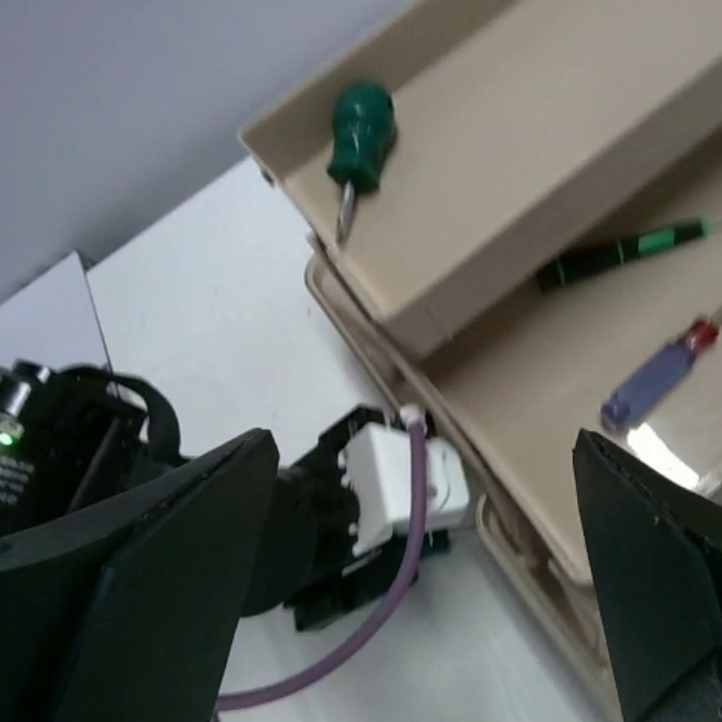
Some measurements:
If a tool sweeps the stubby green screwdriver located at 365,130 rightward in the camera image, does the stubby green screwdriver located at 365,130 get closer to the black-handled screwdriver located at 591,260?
yes
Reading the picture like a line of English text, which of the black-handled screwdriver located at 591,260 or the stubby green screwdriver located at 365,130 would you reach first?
the stubby green screwdriver
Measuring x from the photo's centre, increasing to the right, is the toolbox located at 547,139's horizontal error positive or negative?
positive
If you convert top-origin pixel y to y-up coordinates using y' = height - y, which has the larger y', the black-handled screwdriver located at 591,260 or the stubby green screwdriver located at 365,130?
the stubby green screwdriver
